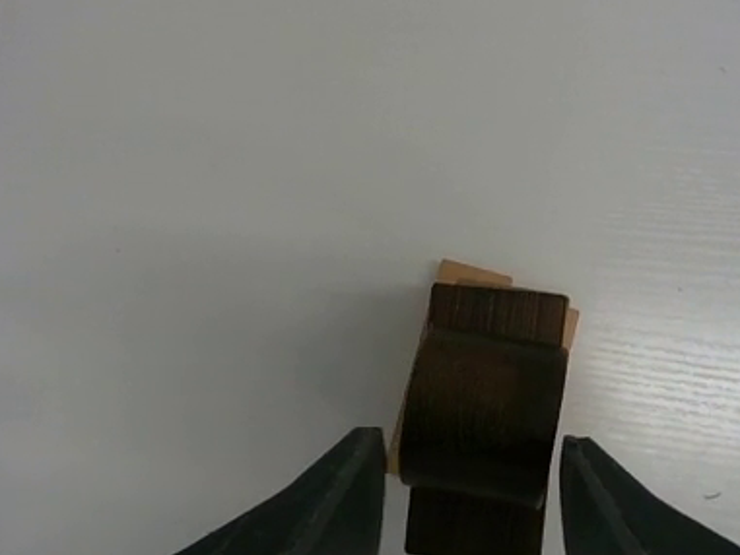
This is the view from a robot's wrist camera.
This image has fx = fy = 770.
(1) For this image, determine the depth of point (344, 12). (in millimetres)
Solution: 292 millimeters from the camera.
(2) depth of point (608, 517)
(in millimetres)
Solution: It's about 93 millimeters away.
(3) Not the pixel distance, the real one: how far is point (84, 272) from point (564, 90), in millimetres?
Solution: About 188 millimeters.
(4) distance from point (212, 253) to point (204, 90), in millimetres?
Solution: Approximately 61 millimeters.
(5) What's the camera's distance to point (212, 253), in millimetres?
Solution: That's 292 millimeters.
